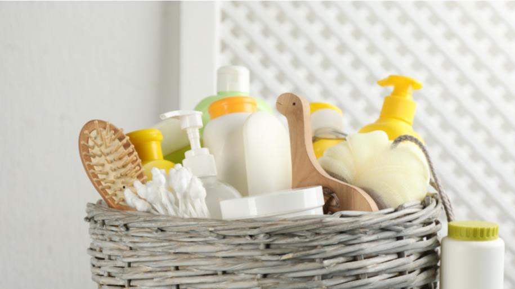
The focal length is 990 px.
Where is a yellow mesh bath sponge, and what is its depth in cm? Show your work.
Pixel: (380, 168)
Opposite edges: (326, 151), (428, 184)
Apparent size = sqrt((428 - 326)**2 + (184 - 151)**2) = 107 px
True size ~ 10.8 cm
Depth = focal length * true size / apparent size = 990 * 10.8 / 107 = 99.9 cm
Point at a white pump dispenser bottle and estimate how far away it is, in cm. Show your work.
Pixel: (203, 162)
Opposite edges: (180, 111), (220, 218)
Apparent size = sqrt((220 - 180)**2 + (218 - 111)**2) = 114 px
True size ~ 11.4 cm
Depth = focal length * true size / apparent size = 990 * 11.4 / 114 = 99.0 cm
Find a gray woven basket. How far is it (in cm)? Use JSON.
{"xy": [262, 287], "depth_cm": 90.4}
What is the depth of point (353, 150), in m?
1.007
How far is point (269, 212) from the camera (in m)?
0.905
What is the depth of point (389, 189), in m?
0.976
